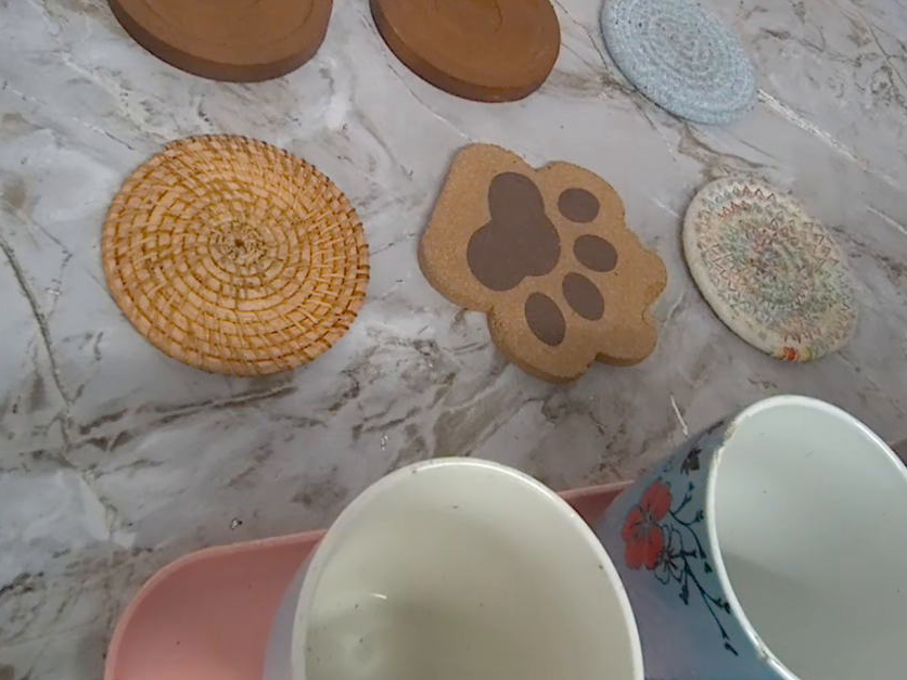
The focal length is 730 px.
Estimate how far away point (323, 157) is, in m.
0.337
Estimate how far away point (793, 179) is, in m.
0.440
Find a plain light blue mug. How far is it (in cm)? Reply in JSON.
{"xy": [463, 664], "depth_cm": 23.4}
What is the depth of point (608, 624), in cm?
17.5
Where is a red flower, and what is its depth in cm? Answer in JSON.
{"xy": [648, 527], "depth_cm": 21.4}
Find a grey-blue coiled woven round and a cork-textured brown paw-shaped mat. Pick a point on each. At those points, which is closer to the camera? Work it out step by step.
Grey-blue coiled woven round: at (678, 50), depth ≈ 44.7 cm
Cork-textured brown paw-shaped mat: at (540, 259), depth ≈ 34.3 cm
Comparison: 34.3 < 44.7
Closer to the camera: cork-textured brown paw-shaped mat
